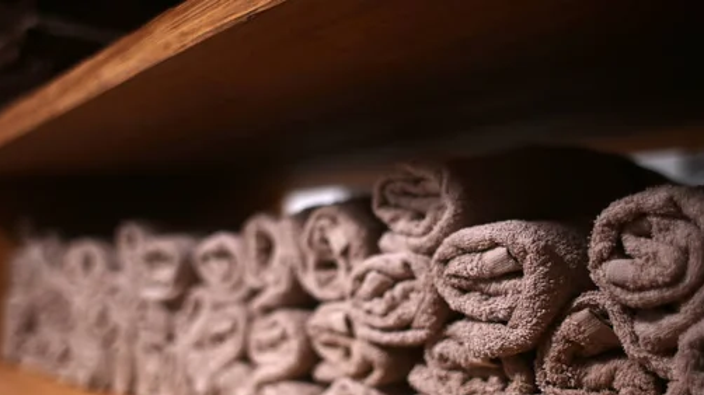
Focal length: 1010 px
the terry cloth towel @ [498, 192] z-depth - 0.856 metres
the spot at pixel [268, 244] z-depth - 1.060 metres
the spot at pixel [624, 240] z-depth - 0.748 metres
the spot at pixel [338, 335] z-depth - 0.959 metres
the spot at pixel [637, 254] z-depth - 0.738 metres
